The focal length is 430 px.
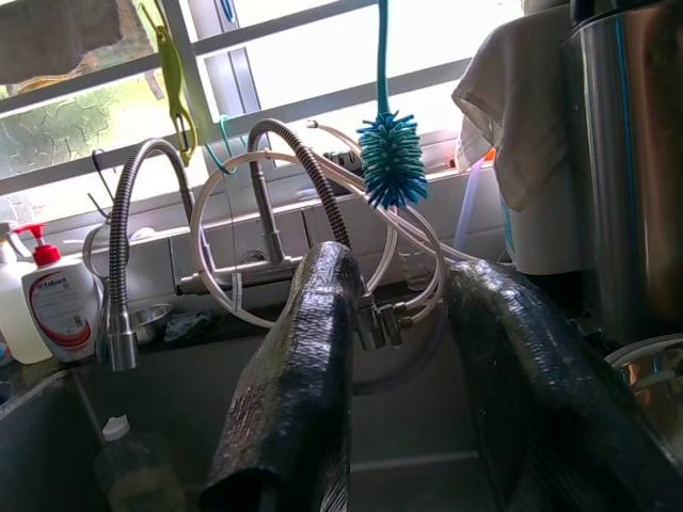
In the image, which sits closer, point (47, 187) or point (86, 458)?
point (86, 458)

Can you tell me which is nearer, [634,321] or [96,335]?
[634,321]

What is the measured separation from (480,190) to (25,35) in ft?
2.015

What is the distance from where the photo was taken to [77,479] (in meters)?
0.539

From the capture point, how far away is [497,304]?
0.237 feet

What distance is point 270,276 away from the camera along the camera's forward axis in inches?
20.93

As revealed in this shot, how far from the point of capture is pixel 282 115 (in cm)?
55.3

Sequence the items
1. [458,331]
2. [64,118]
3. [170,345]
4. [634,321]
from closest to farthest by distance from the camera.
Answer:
[458,331], [634,321], [170,345], [64,118]

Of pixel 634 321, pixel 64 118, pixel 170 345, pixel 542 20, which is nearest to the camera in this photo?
pixel 634 321

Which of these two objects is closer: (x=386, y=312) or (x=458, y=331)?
(x=458, y=331)

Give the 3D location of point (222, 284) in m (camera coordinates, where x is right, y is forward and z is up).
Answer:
(-0.150, 0.534, -0.042)

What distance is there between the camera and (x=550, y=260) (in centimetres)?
40.0

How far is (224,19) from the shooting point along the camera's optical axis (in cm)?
54.2

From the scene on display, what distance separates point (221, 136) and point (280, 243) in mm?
167

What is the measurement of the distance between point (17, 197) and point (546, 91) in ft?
2.418

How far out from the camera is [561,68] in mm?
353

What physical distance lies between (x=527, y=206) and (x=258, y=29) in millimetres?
388

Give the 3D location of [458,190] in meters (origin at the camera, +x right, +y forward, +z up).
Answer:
(0.142, 0.519, 0.074)

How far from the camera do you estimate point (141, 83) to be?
1.898 feet

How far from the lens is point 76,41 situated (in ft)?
1.795

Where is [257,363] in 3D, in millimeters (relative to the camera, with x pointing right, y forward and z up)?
(-12, 63, -16)

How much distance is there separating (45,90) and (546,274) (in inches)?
26.19

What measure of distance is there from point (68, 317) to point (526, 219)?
0.569m
